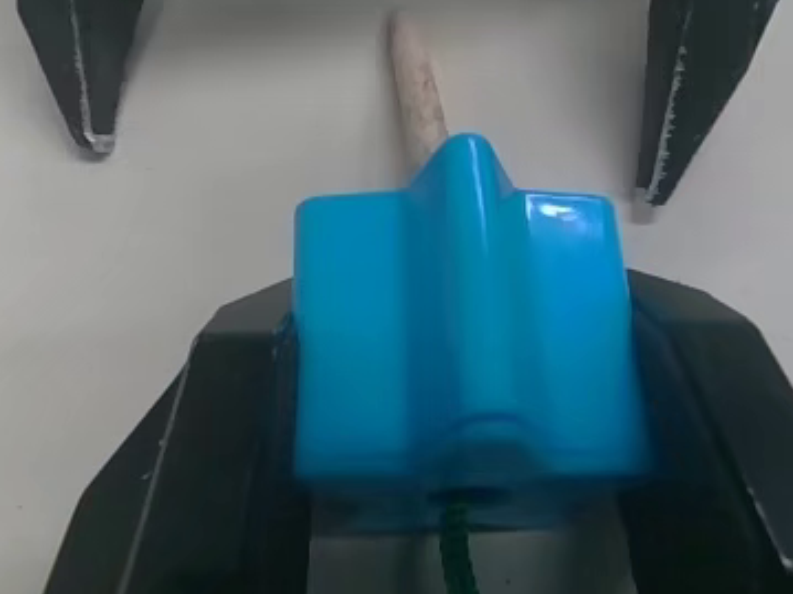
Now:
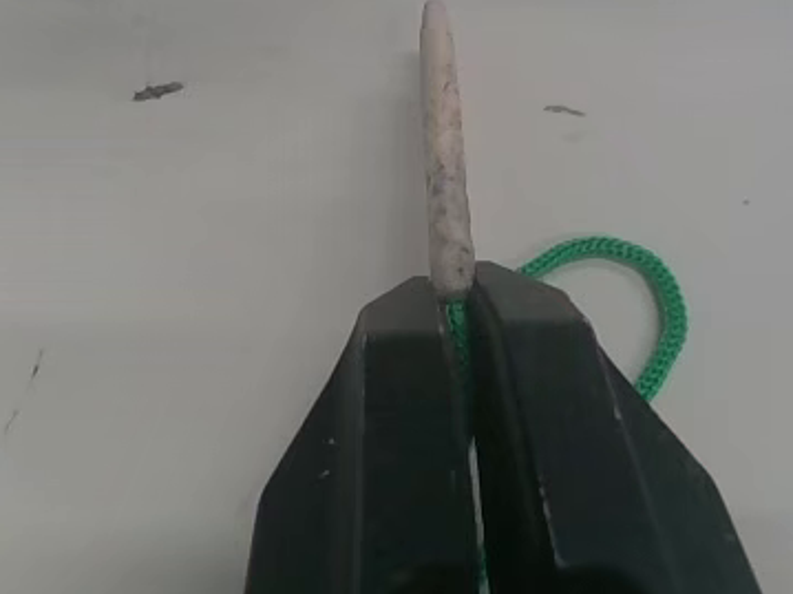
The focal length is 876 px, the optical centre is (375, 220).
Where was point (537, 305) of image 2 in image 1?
on the gripper
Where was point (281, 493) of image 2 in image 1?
on the gripper
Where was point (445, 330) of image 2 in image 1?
on the gripper
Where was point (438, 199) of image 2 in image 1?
moved
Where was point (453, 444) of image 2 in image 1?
on the gripper
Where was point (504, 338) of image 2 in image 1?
on the gripper
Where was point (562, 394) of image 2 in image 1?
on the gripper
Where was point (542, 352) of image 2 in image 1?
on the gripper
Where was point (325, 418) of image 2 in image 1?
on the gripper
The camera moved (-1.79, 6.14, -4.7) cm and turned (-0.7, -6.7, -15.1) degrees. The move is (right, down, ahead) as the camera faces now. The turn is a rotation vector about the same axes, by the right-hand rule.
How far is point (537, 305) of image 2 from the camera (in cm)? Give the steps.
Match in image 1: it moves with the camera, so can't triangulate
Estimated depth ≈ 8.0 cm
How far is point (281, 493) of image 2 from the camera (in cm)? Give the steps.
Match in image 1: it moves with the camera, so can't triangulate
Estimated depth ≈ 6.6 cm
